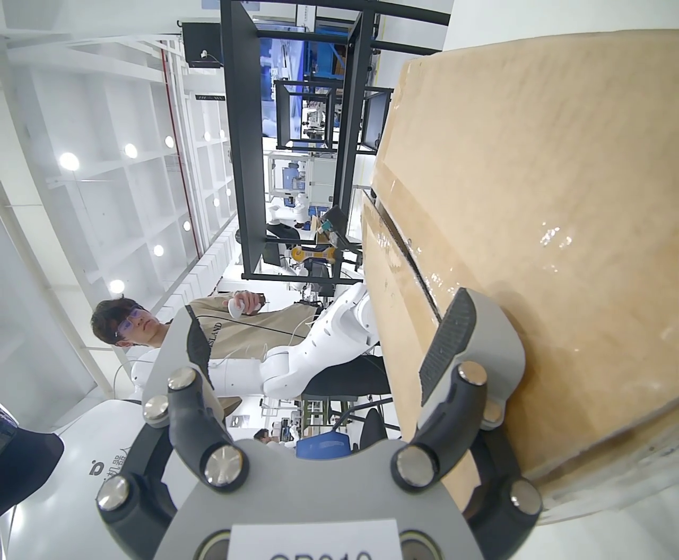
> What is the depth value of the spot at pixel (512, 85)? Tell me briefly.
Somewhere near 10.3 centimeters.
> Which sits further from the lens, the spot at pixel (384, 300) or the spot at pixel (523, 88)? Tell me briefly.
It's the spot at pixel (384, 300).
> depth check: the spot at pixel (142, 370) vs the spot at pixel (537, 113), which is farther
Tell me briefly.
The more distant is the spot at pixel (142, 370).
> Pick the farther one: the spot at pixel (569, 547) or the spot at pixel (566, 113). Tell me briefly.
That would be the spot at pixel (569, 547).
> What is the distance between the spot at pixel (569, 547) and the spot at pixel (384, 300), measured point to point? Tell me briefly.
28.0 centimeters
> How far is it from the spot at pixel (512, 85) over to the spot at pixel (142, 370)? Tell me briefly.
approx 70.7 centimeters
